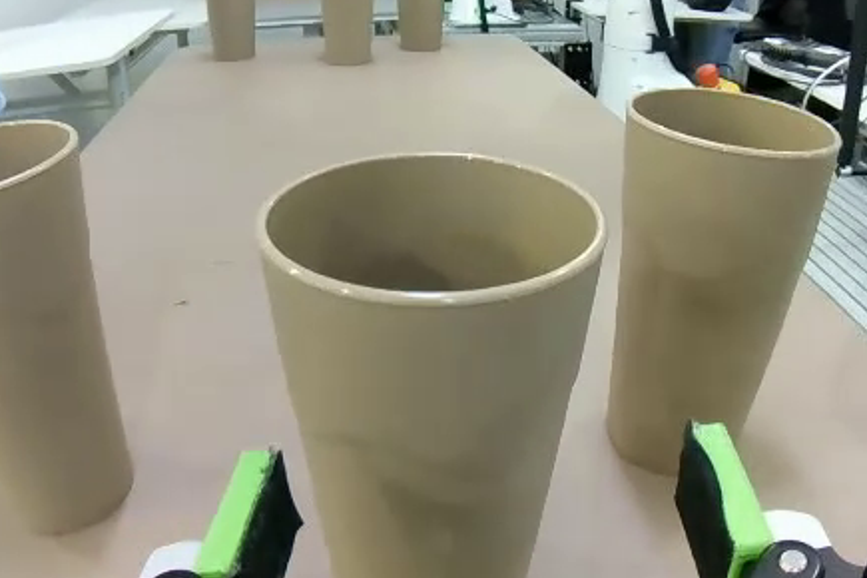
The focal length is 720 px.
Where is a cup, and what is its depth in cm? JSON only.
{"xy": [477, 311], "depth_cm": 14.4}
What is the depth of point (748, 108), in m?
0.293
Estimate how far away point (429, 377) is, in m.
0.152
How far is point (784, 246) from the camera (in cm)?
23.9
